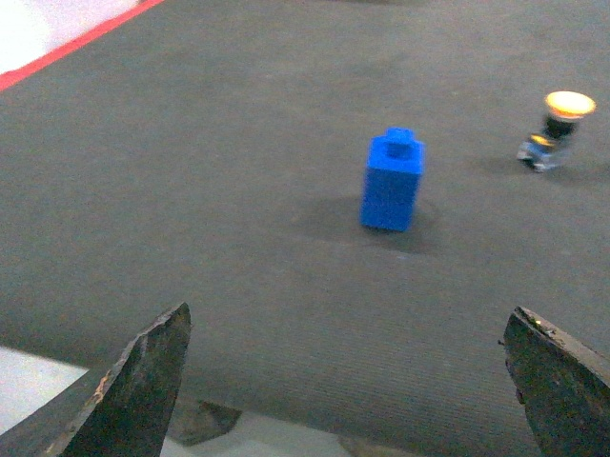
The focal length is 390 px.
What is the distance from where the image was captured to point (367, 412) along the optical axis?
255 millimetres

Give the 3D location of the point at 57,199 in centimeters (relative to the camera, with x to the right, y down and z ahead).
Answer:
(-26.4, -4.1, 39.6)

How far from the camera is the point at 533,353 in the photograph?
0.289 ft

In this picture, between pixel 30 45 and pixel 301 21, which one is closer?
pixel 30 45

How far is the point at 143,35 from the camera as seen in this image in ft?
2.399

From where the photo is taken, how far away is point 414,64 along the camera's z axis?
0.642m

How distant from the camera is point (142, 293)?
0.315 m

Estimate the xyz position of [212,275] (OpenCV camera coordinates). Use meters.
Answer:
(-0.086, 0.031, 0.326)

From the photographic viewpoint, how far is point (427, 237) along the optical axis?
355 millimetres

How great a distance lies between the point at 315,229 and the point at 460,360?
6.54 inches

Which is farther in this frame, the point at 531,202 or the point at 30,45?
the point at 30,45

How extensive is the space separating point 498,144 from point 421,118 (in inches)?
4.06

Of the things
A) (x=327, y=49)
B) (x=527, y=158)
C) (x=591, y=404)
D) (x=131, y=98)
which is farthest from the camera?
(x=327, y=49)

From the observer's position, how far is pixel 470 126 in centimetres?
49.5

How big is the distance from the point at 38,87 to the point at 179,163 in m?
0.328

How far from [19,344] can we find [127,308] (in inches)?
3.40

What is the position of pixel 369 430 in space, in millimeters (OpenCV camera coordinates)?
(37, 126, 251)

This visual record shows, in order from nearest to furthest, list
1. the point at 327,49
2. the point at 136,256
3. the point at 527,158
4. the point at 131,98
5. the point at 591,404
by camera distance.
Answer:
the point at 591,404 < the point at 136,256 < the point at 527,158 < the point at 131,98 < the point at 327,49

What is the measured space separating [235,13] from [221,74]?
31.0cm

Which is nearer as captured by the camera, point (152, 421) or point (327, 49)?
point (152, 421)

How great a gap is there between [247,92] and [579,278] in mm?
471

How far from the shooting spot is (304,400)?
0.853 ft

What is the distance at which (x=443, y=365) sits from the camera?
0.271 meters
